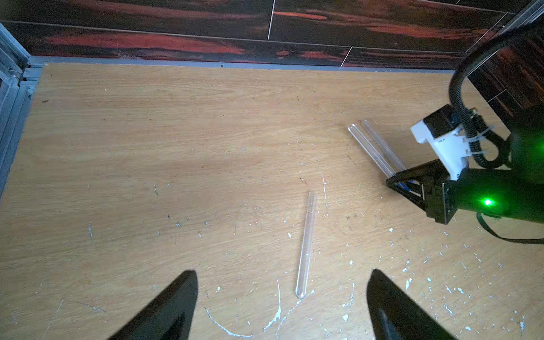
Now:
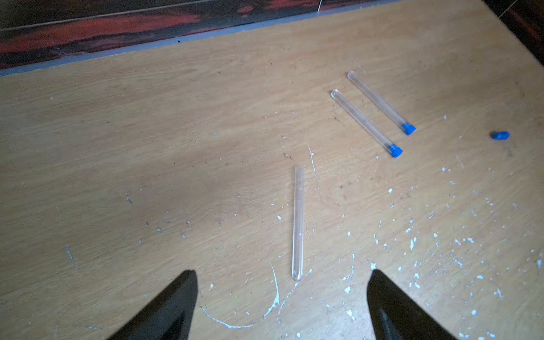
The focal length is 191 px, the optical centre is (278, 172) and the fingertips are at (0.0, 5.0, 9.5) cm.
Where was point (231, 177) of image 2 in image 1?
[251, 189]
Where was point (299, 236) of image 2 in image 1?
[306, 256]
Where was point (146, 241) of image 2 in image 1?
[164, 233]
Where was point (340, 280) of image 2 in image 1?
[340, 306]
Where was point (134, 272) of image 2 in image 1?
[148, 260]
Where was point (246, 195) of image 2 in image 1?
[262, 208]
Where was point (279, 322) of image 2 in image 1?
[278, 337]
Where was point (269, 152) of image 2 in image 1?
[288, 174]
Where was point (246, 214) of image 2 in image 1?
[260, 226]
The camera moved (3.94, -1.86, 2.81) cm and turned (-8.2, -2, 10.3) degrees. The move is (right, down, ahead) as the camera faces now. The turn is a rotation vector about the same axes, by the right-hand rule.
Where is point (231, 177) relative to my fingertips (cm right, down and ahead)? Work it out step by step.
In image 1: (251, 189)
Lens distortion: small
With the camera's turn undone = (251, 189) rotated by (8.2, 2, -10.3) degrees = (259, 166)
Shift in x = 259 - 231 = 28 px
Pixels from centre = 259 - 278 = -19 px
Depth = (focal length * move right - pixels from centre * move ahead) / shift = (191 * 3.94 - (-19) * 2.81) / 28 = (752.54 - (-53.39)) / 28 = 805.93 / 28 = 28.8 cm
Right of the camera = (x - centre x) * depth / focal length = (231 - 278) * 28.8 / 191 = -7.1 cm
Down from the camera = (y - centre y) * depth / focal length = (177 - 172) * 28.8 / 191 = 0.8 cm
Offset = (right, down, depth) - fingertips = (-7.1, 0.8, 28.8) - (0.0, 5.0, 9.5) = (-7.1, -4.2, 19.3) cm
Between the fingers? no
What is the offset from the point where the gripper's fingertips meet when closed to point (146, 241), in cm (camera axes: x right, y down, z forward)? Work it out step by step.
In image 1: (164, 233)
Lens distortion: small
With the camera's turn undone = (164, 233) rotated by (8.2, 2, -10.3) degrees = (187, 221)
Shift in x = 187 - 146 = 41 px
Pixels from centre = 187 - 278 = -91 px
Depth = (focal length * move right - pixels from centre * move ahead) / shift = (191 * 3.94 - (-91) * 2.81) / 41 = (752.54 - (-255.71)) / 41 = 1008.25 / 41 = 24.6 cm
Right of the camera ≈ -17.1 cm
Down from the camera ≈ 8.4 cm
Offset = (right, down, depth) - fingertips = (-17.1, 8.4, 24.6) - (0.0, 5.0, 9.5) = (-17.1, 3.4, 15.1) cm
Between the fingers? no
